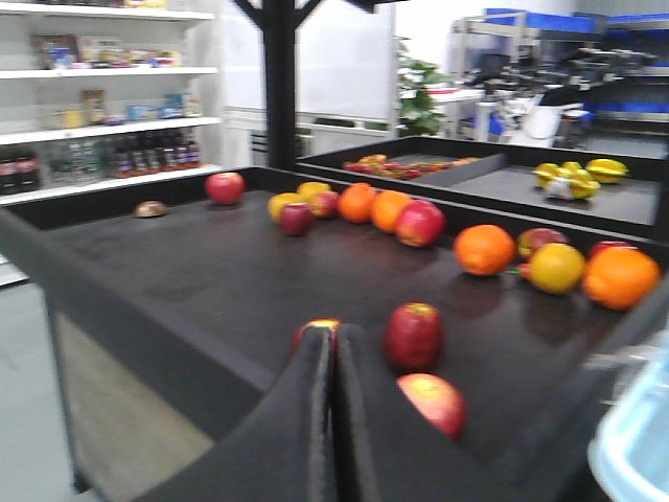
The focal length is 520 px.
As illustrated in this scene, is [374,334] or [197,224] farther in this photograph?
[197,224]

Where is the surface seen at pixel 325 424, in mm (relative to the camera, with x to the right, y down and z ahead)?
(-1, 30, 82)

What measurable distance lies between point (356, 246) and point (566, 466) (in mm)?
717

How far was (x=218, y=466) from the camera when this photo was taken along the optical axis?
6.5 cm

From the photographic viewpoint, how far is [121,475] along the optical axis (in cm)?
104.5

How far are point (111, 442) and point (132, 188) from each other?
598 millimetres

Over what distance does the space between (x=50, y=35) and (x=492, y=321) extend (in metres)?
2.965

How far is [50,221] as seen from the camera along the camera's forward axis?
120.5cm

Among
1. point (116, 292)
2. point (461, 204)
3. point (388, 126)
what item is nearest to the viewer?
point (116, 292)

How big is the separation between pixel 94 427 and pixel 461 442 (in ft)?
2.907

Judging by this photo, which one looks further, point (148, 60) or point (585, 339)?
point (148, 60)

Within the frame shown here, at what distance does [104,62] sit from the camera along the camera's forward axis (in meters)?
2.905

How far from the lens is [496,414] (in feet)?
1.821

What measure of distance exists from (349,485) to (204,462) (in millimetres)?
27

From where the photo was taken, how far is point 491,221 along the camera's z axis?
106.2 cm

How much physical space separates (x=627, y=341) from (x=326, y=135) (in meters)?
1.918

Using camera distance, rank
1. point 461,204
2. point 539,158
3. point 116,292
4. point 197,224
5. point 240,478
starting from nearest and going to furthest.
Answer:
point 240,478 < point 116,292 < point 461,204 < point 197,224 < point 539,158

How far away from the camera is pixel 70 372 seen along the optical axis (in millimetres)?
1158

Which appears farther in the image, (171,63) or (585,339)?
(171,63)

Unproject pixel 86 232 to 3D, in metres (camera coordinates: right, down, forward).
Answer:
(-0.548, -0.005, 1.170)

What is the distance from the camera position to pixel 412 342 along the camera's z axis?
597 millimetres

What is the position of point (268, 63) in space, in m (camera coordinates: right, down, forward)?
(-0.179, -0.491, 1.485)

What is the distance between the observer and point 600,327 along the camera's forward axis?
0.733 meters
